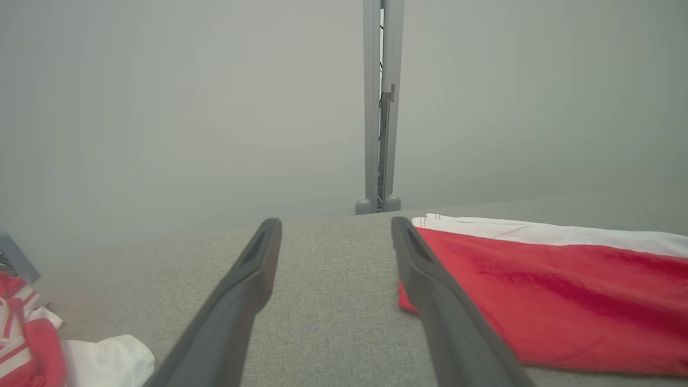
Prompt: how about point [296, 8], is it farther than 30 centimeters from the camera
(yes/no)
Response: yes

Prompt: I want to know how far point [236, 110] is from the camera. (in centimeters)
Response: Point [236, 110] sits about 55.5 centimeters away.

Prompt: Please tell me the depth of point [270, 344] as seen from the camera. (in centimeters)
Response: I'd say 21.3 centimeters.

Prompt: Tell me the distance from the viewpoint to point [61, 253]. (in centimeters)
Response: The camera is 67.9 centimeters from point [61, 253].

